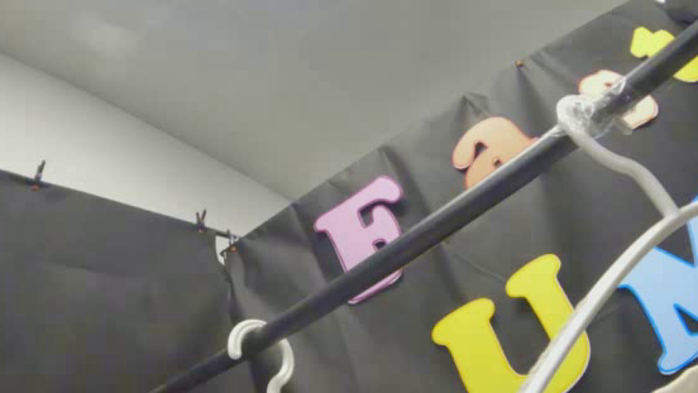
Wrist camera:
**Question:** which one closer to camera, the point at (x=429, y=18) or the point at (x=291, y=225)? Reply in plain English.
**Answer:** The nearer one is the point at (x=291, y=225).

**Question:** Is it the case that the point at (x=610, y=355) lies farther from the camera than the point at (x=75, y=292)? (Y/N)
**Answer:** N.

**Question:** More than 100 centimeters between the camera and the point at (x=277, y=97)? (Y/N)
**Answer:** Y.

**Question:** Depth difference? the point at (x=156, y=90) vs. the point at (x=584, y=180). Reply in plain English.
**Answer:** It's 103 centimeters deeper.

